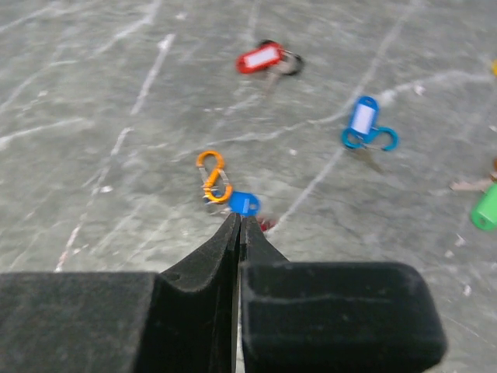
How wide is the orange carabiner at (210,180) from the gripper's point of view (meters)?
0.021m.
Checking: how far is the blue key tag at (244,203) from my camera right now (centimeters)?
27.4cm.
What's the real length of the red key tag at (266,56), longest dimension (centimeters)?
4.8cm.
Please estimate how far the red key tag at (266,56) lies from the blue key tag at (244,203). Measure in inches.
5.8in.
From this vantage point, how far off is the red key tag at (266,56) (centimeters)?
29.9cm.
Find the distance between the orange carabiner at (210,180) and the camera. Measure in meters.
0.275m.
